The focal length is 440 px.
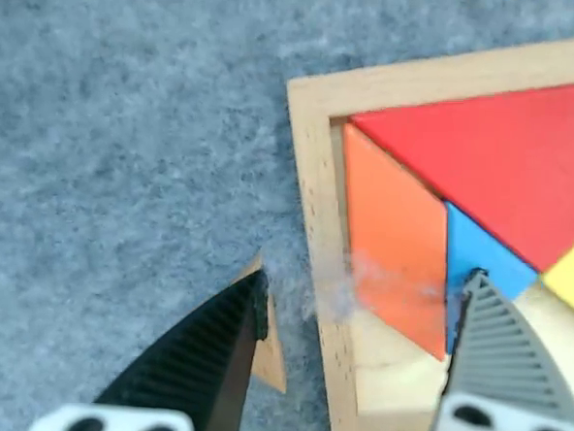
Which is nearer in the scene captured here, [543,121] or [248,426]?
[543,121]

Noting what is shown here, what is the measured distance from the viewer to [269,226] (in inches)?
4.87

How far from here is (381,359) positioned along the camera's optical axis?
136 mm

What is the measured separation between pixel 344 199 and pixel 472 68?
4.2 cm

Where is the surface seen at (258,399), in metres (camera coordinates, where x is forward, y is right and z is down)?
(0.145, -0.009, 0.061)

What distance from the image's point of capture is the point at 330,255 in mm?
117

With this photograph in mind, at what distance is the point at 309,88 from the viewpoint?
10.2 centimetres

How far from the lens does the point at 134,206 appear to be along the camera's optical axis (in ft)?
0.403

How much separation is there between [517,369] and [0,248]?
0.136 meters

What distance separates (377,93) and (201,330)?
6.9cm

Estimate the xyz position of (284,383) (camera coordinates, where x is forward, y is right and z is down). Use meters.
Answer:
(0.134, -0.001, 0.051)

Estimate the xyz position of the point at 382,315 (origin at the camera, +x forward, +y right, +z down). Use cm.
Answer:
(12.2, 2.7, 2.8)

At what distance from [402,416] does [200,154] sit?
0.104m

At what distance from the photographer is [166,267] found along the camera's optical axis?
0.423ft

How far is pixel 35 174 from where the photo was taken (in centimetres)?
12.0

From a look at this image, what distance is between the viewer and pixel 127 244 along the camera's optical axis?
127mm

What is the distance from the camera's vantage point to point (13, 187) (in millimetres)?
122

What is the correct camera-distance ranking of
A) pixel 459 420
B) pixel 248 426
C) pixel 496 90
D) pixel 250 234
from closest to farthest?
1. pixel 459 420
2. pixel 496 90
3. pixel 250 234
4. pixel 248 426

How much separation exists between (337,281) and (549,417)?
0.191 ft

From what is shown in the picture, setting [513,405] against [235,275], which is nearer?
[513,405]

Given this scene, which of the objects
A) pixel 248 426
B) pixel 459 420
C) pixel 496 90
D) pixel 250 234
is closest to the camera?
pixel 459 420

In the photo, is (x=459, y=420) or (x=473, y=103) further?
(x=473, y=103)
